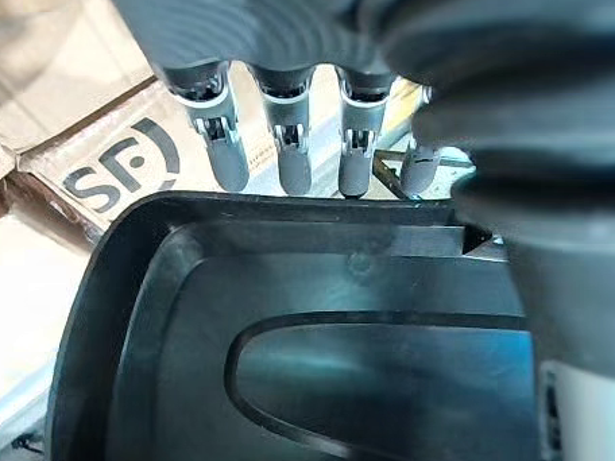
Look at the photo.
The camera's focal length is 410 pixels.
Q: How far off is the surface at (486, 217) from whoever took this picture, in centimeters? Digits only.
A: 6.0
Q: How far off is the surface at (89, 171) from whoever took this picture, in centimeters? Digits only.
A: 29.3
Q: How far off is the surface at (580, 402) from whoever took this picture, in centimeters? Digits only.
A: 5.5
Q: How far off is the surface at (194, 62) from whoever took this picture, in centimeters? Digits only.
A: 10.1
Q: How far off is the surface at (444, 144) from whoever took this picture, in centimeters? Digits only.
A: 6.9
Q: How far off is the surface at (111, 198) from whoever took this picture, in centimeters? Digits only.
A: 31.7
